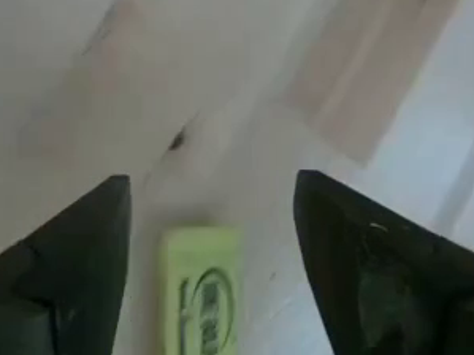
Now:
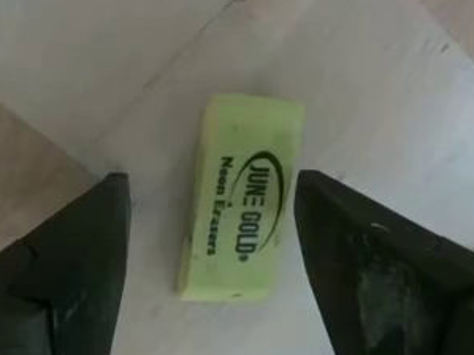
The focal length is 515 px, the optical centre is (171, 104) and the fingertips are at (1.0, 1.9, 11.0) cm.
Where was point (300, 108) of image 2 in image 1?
[234, 229]
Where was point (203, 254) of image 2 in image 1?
out of view
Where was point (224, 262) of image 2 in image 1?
out of view
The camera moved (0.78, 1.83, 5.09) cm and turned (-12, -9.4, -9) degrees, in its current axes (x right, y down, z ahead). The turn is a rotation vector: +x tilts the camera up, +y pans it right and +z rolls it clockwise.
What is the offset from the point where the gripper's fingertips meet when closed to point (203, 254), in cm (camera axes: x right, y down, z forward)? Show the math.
Same point in image 1: out of view, so can't triangulate
Estimated depth: about 9.7 cm
Right of the camera = (x - centre x) * depth / focal length = (203 - 171) * 9.7 / 515 = 0.6 cm
Down from the camera = (y - centre y) * depth / focal length = (254 - 104) * 9.7 / 515 = 2.8 cm
From the fingertips = (right, down, depth) - fingertips = (0.6, 2.8, 9.7) - (1.0, 1.9, 11.0) = (-0.4, 0.9, -1.3) cm
Between the fingers? yes
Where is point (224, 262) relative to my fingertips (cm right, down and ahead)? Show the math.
Same point in image 1: out of view, so can't triangulate
Estimated depth: about 9.8 cm
Right of the camera = (x - centre x) * depth / focal length = (224 - 171) * 9.8 / 515 = 1.0 cm
Down from the camera = (y - centre y) * depth / focal length = (262 - 104) * 9.8 / 515 = 3.0 cm
From the fingertips = (right, down, depth) - fingertips = (1.0, 3.0, 9.8) - (1.0, 1.9, 11.0) = (0.0, 1.1, -1.2) cm
Between the fingers? yes
